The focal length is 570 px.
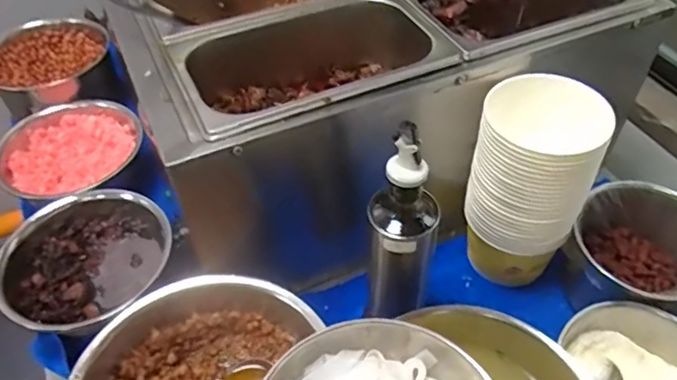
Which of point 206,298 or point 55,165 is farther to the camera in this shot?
point 55,165

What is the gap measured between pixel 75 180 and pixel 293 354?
48.5 cm

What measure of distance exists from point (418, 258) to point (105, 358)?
30.6 cm

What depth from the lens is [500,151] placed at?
52.5cm

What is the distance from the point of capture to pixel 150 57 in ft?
1.927

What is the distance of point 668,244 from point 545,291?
0.146 metres

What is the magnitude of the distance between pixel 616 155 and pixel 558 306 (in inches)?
10.88

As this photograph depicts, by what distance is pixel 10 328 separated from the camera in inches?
51.52

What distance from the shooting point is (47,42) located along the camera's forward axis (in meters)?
0.845

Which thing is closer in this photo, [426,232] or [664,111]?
[426,232]

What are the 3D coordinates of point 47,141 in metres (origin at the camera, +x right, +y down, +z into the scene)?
(-0.384, -0.063, 0.763)

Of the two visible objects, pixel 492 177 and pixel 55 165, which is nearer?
pixel 492 177

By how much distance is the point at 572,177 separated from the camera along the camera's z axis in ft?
1.706

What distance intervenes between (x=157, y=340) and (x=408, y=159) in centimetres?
31.2

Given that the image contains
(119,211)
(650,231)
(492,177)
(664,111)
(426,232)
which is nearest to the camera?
(426,232)

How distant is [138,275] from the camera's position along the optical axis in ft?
2.084

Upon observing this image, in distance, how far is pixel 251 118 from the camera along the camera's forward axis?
0.489 metres

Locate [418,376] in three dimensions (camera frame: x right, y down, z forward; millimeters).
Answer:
(53, 123, 370)

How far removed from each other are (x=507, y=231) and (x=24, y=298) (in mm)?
509

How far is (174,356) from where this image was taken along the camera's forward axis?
1.845 feet

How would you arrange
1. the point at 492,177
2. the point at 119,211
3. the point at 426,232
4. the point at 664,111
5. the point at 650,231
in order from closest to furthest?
the point at 426,232 → the point at 492,177 → the point at 650,231 → the point at 119,211 → the point at 664,111

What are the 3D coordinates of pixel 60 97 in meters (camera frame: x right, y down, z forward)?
(-0.371, -0.124, 0.771)

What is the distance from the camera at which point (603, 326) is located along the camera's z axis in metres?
0.581
